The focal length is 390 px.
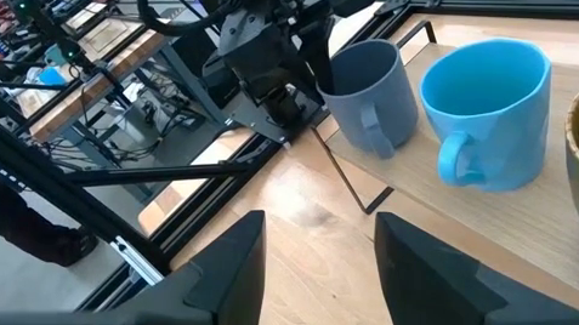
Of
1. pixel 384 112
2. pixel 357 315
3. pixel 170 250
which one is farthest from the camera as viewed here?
pixel 170 250

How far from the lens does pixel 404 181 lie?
386 millimetres

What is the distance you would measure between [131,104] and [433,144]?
303.5 centimetres

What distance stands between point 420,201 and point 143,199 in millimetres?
1855

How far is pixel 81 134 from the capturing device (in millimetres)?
1826

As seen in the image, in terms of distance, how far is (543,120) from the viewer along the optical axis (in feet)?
0.944

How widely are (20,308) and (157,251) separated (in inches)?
85.16

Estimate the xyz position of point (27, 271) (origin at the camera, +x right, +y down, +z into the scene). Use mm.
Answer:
(-1665, 690, 2501)

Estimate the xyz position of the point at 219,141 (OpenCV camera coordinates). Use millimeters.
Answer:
(-155, -47, 877)

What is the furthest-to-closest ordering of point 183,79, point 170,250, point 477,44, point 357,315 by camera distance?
point 183,79 → point 170,250 → point 357,315 → point 477,44

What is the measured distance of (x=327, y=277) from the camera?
528 mm

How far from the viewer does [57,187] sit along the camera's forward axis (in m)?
0.557

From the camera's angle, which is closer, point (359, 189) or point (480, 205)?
point (480, 205)

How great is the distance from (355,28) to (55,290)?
2.213m

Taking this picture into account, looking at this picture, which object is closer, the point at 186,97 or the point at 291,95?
the point at 291,95

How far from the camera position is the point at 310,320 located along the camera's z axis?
1.637 feet

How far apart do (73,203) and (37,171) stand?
6.9 centimetres

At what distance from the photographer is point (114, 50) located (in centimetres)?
184.1

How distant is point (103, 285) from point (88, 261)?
1776 mm

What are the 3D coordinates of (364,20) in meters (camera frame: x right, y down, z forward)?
(0.176, -0.333, 0.920)

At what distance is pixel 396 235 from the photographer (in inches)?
3.56

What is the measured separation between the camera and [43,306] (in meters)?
2.174

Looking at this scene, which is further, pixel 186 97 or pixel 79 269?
pixel 186 97
